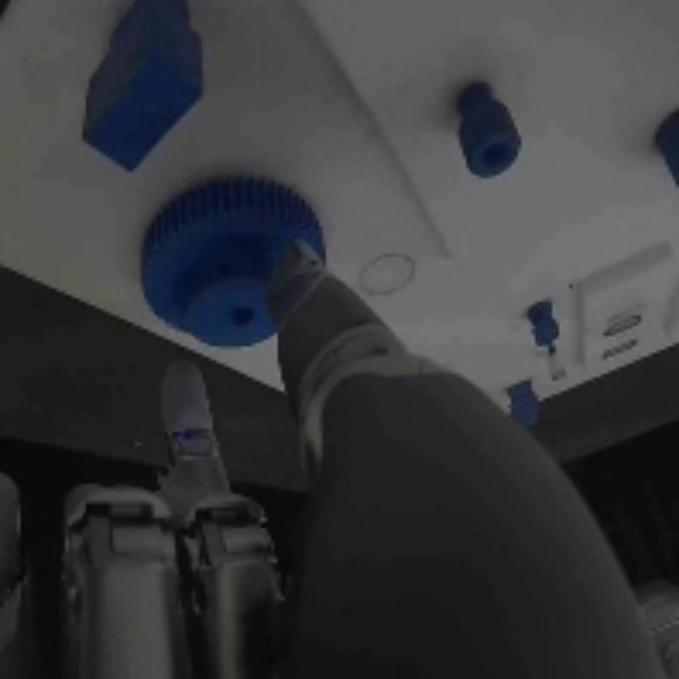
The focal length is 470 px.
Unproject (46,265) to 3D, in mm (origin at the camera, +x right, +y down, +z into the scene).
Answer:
(-97, -23, 136)

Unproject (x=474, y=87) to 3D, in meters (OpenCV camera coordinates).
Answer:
(0.033, -0.049, 0.106)

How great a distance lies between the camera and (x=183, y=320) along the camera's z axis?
0.471 ft

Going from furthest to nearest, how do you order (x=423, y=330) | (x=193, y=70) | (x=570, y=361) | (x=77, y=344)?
(x=570, y=361) > (x=423, y=330) > (x=77, y=344) > (x=193, y=70)

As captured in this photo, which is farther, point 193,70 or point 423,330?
point 423,330

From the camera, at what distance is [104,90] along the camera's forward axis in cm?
7.8

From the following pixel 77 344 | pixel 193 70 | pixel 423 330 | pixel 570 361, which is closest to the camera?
pixel 193 70

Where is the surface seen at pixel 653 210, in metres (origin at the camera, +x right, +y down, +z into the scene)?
(0.138, -0.050, 0.179)

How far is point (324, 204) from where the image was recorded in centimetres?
14.7

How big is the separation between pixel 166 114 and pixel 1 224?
79mm

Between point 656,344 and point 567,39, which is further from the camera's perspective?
point 656,344

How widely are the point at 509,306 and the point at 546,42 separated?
5.56 inches

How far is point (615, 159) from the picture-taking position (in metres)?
0.135

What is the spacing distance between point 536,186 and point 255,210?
0.089m

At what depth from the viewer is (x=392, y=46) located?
9.5 centimetres

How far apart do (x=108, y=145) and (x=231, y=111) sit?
4.1 cm

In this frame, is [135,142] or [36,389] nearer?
[135,142]

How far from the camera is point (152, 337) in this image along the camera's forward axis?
0.192 meters

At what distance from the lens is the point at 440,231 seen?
6.05 inches

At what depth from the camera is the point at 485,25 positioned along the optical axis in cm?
9.4

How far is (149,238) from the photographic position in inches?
5.25

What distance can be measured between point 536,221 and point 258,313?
0.102 meters

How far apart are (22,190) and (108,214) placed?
0.027m
